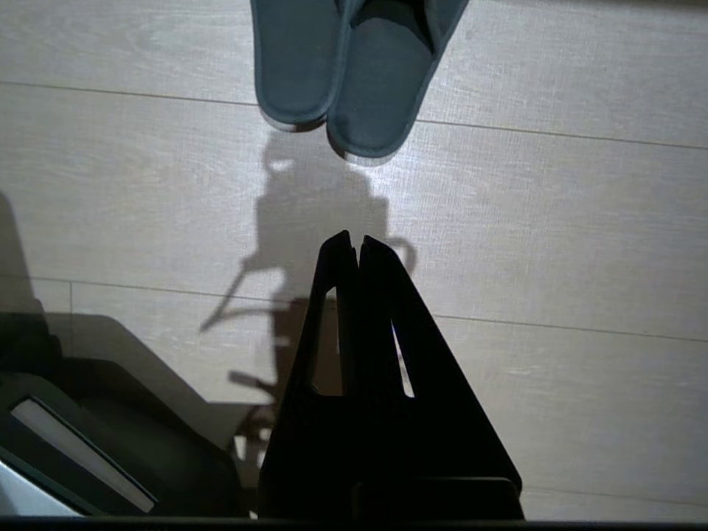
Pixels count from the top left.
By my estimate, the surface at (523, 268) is 19.8 inches from the camera.
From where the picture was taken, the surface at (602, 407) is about 21.3 inches away.
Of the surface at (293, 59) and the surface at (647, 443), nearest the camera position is the surface at (293, 59).
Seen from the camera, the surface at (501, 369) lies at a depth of 20.7 inches.
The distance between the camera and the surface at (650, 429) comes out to 21.6 inches.
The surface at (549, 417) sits 21.2 inches from the camera.
